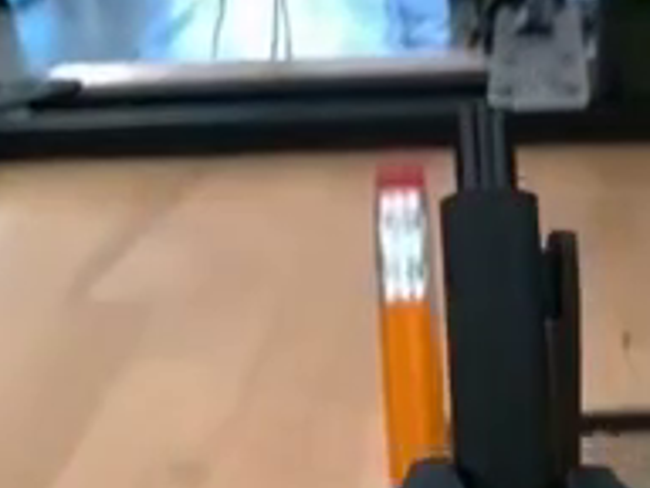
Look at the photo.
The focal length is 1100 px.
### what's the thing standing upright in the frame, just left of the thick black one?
An orange pencil

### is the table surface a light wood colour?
Yes, light wood

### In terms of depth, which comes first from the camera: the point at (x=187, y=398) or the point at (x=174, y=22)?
The point at (x=187, y=398).

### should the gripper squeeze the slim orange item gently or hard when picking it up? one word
Gently

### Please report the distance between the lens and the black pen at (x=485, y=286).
~4.0 inches.

